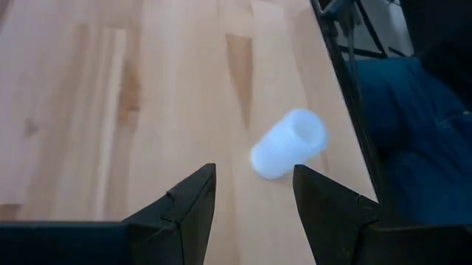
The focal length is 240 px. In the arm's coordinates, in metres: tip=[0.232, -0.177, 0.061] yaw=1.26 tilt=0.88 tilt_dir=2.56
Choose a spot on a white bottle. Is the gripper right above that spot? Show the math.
White bottle: at (293, 140)
Spot straight below the gripper: (218, 209)
Offset right in the image ~ 0.034 m
Offset up in the image ~ 0.033 m
Image right, in the arm's axes = (cos(yaw), sin(yaw)) = (cos(1.26), sin(1.26)) = (0.306, 0.952)
Image up, in the arm's axes = (-sin(yaw), cos(yaw)) = (-0.952, 0.306)
Move = offset right * image right + offset up * image up = 0.034 * (0.306, 0.952) + 0.033 * (-0.952, 0.306) = (-0.021, 0.042) m
Goal = tip + move = (0.232, -0.177) + (-0.021, 0.042) = (0.211, -0.135) m
Length of the move = sqrt((-0.021)**2 + 0.042**2) = 0.047 m
Lined up (within 0.02 m)? 0.047 >= 0.02, so no
